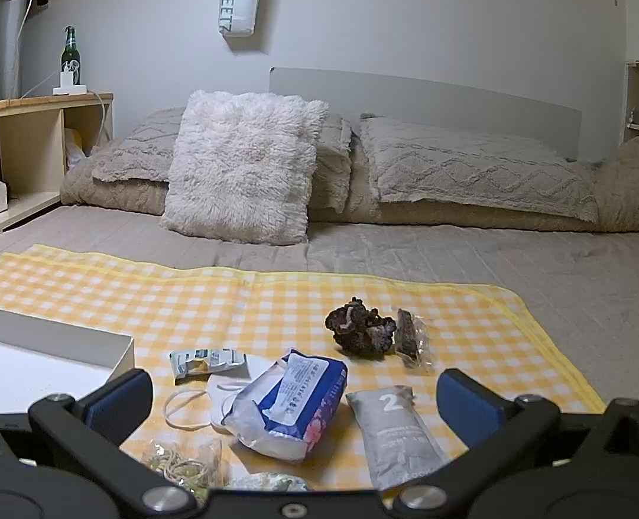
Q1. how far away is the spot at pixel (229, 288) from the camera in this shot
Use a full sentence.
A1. Seen from the camera, the spot at pixel (229, 288) lies at a depth of 732 millimeters.

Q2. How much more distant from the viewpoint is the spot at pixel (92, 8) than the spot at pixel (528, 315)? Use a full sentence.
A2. The depth gap between the spot at pixel (528, 315) and the farther spot at pixel (92, 8) is 538 millimeters.

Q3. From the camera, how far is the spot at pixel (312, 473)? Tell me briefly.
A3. The depth of the spot at pixel (312, 473) is 364 millimeters.

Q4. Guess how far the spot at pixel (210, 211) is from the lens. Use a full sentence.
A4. From the viewpoint of this photo, the spot at pixel (210, 211) is 961 millimeters away.

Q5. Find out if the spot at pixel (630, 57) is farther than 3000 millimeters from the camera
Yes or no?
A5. No

